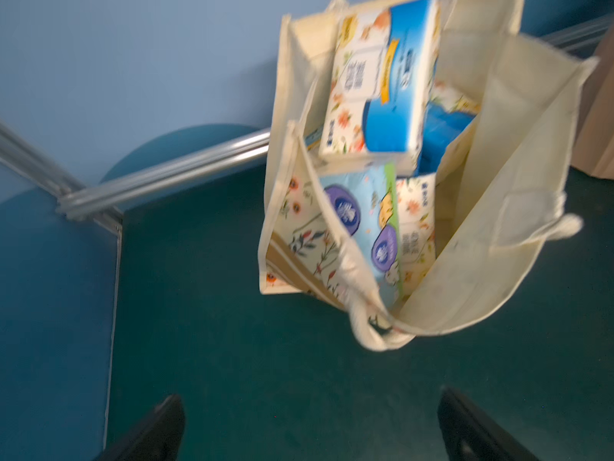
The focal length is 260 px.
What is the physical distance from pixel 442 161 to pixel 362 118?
11.0cm

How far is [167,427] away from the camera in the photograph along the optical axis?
7.7 cm

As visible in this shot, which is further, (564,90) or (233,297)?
(233,297)

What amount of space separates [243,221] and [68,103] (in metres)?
0.294

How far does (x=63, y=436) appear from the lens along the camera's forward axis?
0.342 m

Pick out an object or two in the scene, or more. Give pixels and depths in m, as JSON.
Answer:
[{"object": "pale blue pack", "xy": [360, 223], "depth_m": 0.206}]

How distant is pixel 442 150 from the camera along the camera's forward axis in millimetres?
269

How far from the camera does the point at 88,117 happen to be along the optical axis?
40.8cm

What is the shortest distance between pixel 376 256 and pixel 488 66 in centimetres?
21.0

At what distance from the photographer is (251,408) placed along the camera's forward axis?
35.2 centimetres

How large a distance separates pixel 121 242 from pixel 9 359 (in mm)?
233

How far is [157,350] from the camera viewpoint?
0.406 meters

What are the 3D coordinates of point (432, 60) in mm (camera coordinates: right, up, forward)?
(114, 144, 240)

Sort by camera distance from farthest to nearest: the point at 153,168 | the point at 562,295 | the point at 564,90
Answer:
the point at 153,168, the point at 562,295, the point at 564,90

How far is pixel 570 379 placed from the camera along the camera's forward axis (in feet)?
1.036

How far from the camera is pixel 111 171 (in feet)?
1.618

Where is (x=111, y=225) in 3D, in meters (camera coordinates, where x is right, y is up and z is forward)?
(-0.394, 0.008, 0.525)

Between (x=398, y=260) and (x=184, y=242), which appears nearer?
(x=398, y=260)
